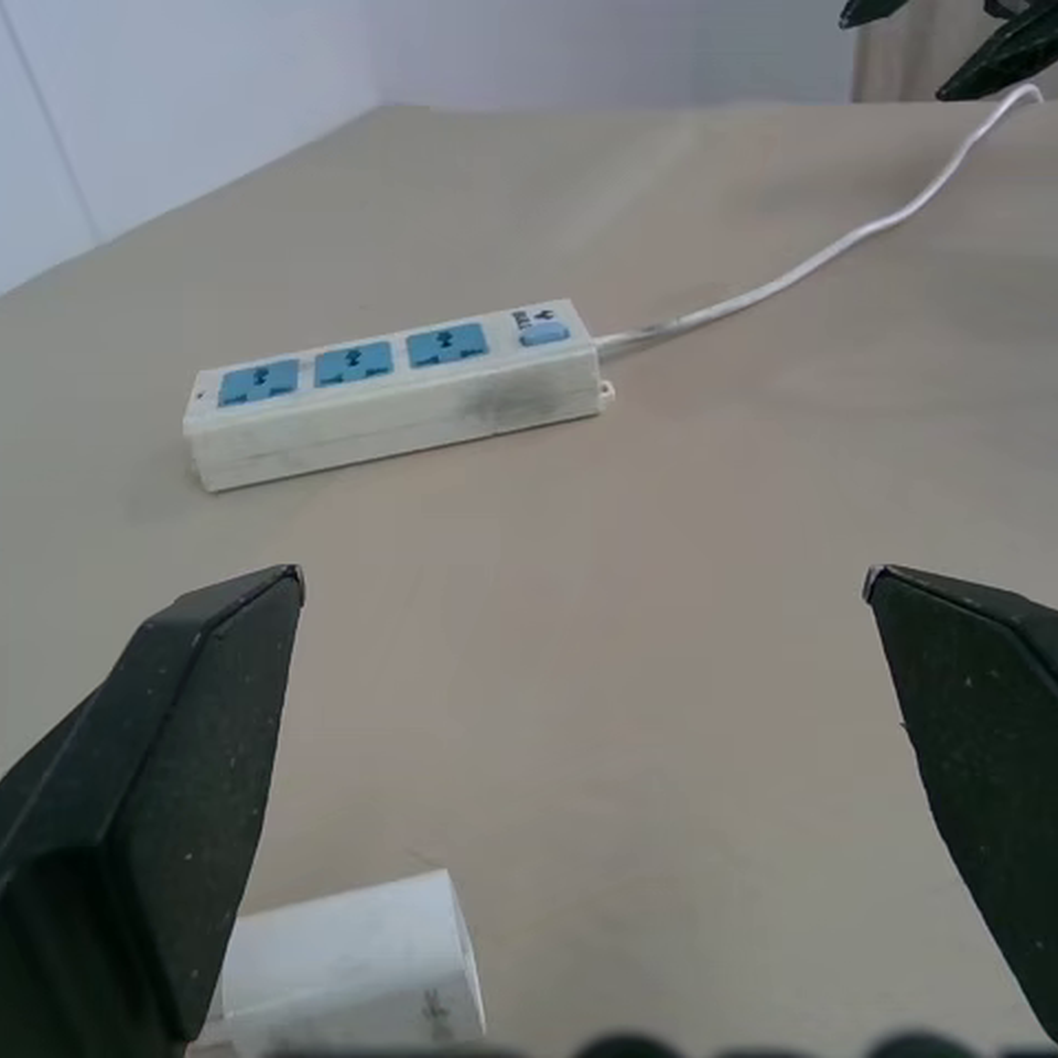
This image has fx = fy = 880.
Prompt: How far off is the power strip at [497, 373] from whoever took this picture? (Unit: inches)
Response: ~13.6 inches.

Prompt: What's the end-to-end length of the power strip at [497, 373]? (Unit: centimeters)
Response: ~16.5 centimeters.

